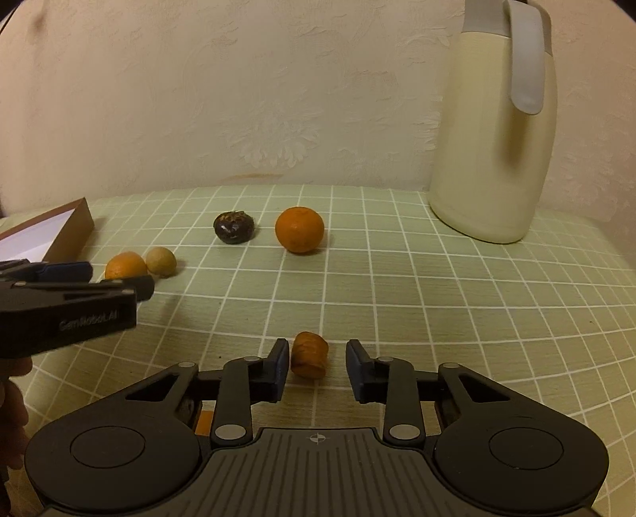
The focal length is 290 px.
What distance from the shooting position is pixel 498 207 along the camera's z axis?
0.255m

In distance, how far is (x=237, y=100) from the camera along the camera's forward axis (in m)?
0.337

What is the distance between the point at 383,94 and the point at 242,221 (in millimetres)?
240

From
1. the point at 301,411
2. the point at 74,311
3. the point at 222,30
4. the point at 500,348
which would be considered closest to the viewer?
the point at 74,311

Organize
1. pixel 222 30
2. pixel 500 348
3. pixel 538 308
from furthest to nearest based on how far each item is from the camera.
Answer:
pixel 222 30 → pixel 538 308 → pixel 500 348

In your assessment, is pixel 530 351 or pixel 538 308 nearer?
pixel 530 351

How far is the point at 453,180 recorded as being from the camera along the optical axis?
277mm

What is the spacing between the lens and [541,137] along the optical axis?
0.651 feet

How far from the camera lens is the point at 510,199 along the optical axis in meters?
0.244

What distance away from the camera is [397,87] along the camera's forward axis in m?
0.312

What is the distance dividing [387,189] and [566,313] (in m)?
0.270

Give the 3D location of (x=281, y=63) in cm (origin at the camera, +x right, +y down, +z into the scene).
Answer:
(-4.5, -26.6, 30.3)

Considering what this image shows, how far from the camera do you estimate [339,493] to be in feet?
0.135

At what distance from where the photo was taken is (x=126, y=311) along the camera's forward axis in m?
0.128

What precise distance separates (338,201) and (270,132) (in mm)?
138

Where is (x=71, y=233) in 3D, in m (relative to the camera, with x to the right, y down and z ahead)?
(-0.293, -0.050, 0.264)

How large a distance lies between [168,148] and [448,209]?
0.395 metres

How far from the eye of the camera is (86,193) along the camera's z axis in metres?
0.426

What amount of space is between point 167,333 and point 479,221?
1.005ft

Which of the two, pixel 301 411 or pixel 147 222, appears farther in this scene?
pixel 147 222

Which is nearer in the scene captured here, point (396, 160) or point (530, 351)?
point (530, 351)

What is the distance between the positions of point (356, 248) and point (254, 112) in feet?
0.776

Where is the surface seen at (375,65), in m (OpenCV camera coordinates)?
(0.073, -0.259, 0.297)
